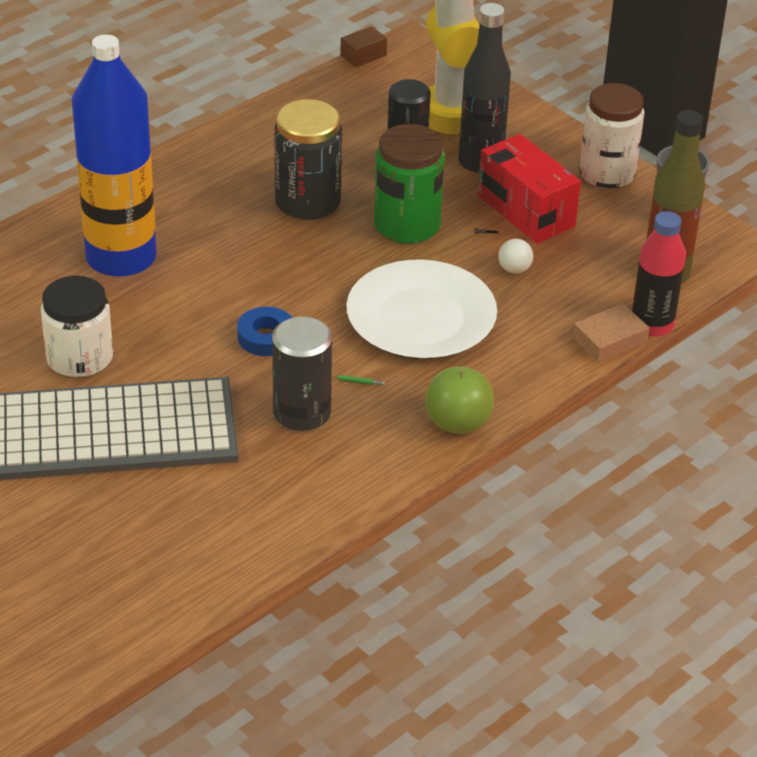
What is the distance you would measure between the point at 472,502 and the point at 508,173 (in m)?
0.921

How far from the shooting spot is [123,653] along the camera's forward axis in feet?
6.877

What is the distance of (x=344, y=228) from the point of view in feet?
8.579

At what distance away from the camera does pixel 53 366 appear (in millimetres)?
2394

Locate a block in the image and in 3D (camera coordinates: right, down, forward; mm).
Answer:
[363,46], at (-20, -460, 2867)

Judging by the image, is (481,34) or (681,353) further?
(681,353)

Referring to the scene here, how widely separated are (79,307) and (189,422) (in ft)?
0.595

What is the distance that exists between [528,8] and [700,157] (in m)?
1.961

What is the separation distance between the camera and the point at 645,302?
96.42 inches

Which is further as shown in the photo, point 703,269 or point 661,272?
point 703,269

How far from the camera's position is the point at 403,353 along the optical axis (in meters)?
2.417

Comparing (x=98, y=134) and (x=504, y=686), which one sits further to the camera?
(x=504, y=686)

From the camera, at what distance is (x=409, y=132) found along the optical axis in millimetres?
2548

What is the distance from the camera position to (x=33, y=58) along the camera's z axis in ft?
14.118

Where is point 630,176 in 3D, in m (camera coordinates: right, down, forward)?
(0.327, -0.262, 2.684)

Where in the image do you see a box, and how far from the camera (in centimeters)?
(528, 188), 256.7 centimeters

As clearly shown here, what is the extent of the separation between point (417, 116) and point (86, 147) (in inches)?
17.39

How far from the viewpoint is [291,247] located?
2585 mm

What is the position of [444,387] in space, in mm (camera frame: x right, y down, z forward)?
(74, 11, 2305)
